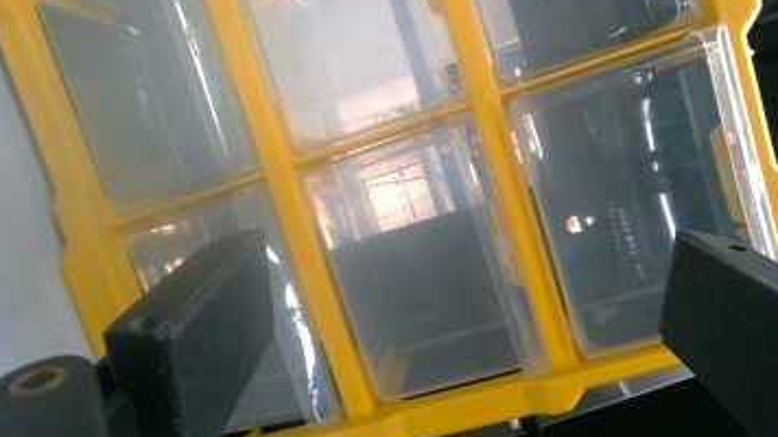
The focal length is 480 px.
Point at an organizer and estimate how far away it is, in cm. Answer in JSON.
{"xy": [470, 130], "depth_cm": 20.0}
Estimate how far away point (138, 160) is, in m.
0.222
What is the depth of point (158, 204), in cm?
22.3
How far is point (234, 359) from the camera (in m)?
0.085
